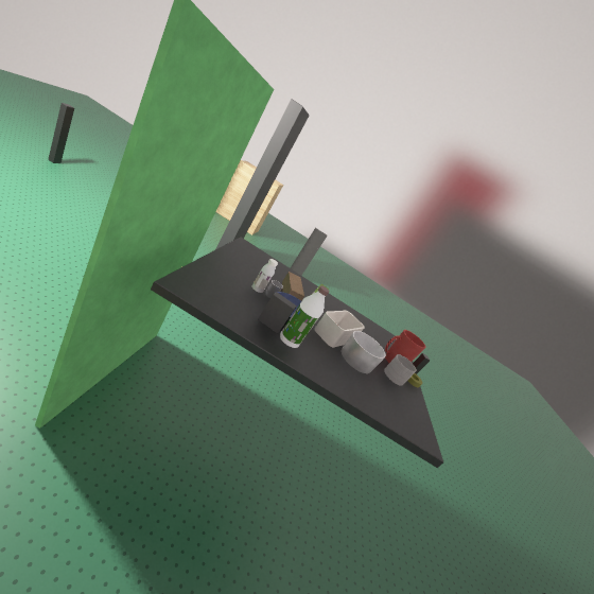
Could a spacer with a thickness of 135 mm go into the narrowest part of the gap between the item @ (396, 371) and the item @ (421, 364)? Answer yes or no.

No

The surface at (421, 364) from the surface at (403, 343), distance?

121 mm

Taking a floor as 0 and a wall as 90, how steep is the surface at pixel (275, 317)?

90°

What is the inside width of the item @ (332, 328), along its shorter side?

86 mm

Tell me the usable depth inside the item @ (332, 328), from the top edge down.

70 mm

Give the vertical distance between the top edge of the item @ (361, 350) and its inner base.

72 mm

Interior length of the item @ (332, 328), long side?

159 mm

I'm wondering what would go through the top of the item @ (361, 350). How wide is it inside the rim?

123 mm

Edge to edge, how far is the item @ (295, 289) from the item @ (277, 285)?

33 mm

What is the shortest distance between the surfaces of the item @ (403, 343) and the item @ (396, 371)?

25 mm

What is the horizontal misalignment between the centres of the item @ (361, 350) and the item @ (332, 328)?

120 mm

